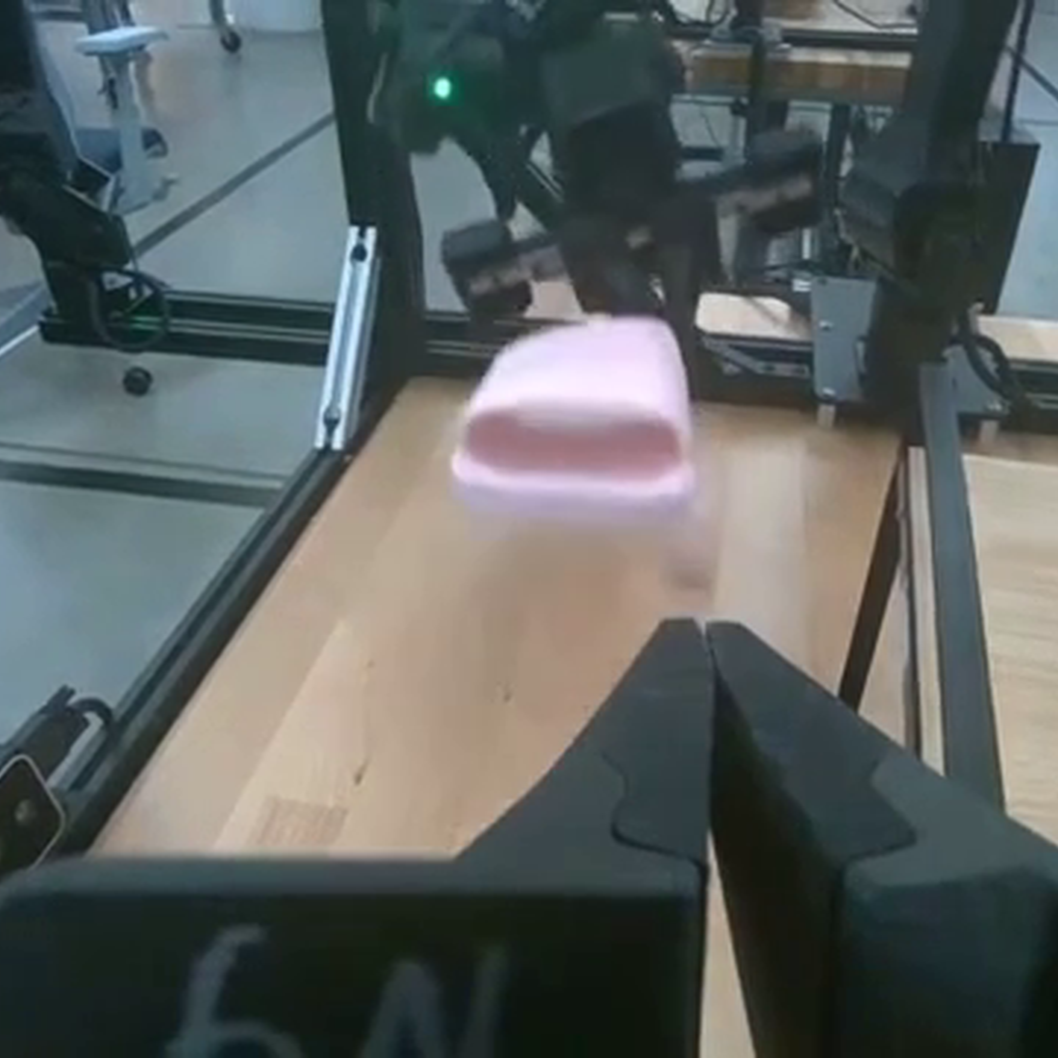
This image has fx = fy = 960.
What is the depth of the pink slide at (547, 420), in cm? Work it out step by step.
Real span ≈ 8.9 cm
Endpoints: (465, 420), (689, 420)
Span in the image = 689 − 465 = 224 px
Depth = focal length × real span / span in the image = 960 × 8.9 / 224 = 38.1 cm
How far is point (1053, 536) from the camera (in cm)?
30.5
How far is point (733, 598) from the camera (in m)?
0.505
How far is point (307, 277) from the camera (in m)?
2.863
